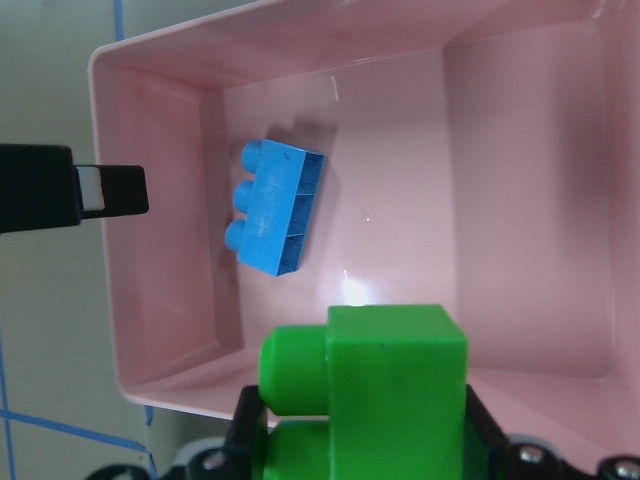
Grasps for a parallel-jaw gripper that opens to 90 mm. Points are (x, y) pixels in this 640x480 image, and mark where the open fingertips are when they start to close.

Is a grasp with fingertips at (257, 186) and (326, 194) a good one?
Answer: Yes

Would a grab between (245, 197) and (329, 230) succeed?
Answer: Yes

